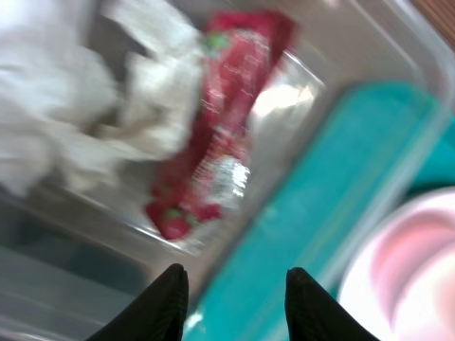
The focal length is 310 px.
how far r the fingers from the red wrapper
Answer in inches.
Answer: 4 inches.
